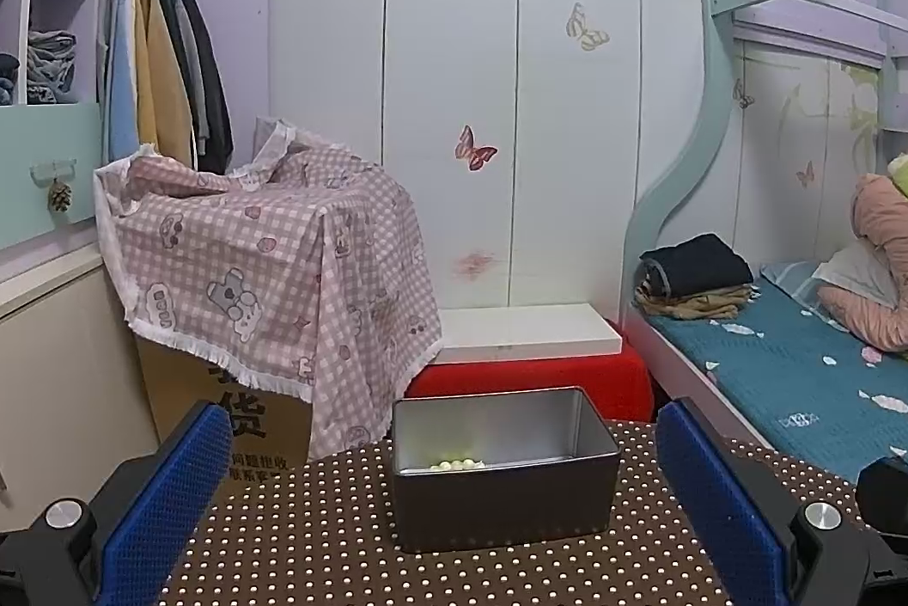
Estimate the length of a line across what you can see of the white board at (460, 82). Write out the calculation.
True size ≈ 39.5 cm
Edge pixels: (384, 81), (515, 84)
Apparent size = √((515 − 384)² + (84 − 81)²) = 131 px
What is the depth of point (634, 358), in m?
1.417
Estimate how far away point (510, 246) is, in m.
1.679
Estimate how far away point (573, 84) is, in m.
1.562
